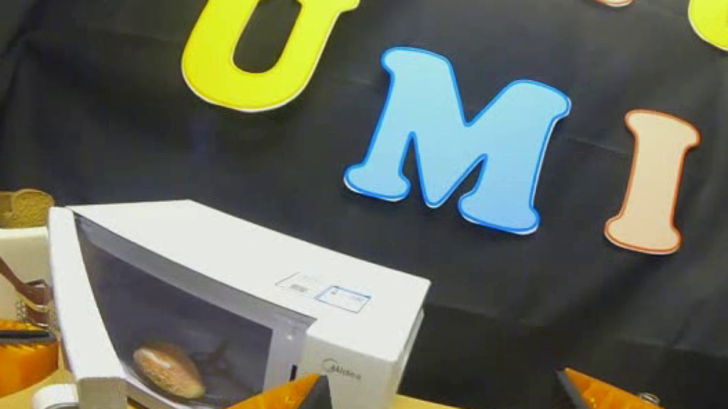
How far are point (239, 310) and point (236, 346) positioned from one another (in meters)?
0.09

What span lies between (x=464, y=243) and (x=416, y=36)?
0.43 m

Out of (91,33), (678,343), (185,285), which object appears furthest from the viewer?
(91,33)

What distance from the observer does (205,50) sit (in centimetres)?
80.1

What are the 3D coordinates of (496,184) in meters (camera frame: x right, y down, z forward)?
(0.225, -0.039, 0.724)

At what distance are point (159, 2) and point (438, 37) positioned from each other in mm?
628

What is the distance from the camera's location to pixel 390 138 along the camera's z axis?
75.3 centimetres

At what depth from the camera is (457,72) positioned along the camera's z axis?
2.427 feet

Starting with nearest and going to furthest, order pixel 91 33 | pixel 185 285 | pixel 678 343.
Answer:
pixel 185 285 < pixel 678 343 < pixel 91 33

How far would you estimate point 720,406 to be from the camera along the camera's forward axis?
22.78 inches

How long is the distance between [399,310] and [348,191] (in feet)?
1.20

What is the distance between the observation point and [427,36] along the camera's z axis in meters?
0.75

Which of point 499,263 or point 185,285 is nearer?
point 185,285

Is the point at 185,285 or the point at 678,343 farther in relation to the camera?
the point at 678,343

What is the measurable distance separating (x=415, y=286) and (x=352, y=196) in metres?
0.27

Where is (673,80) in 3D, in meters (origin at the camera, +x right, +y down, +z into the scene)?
(0.585, -0.275, 0.665)

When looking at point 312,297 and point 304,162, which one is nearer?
point 312,297

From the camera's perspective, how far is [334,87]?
773 mm

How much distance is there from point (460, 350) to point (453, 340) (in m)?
0.02

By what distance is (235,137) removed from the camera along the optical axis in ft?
2.63

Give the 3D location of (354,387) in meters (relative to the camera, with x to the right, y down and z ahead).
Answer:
(-0.013, 0.163, 0.321)

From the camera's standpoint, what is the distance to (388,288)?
513 millimetres

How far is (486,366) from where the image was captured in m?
0.71
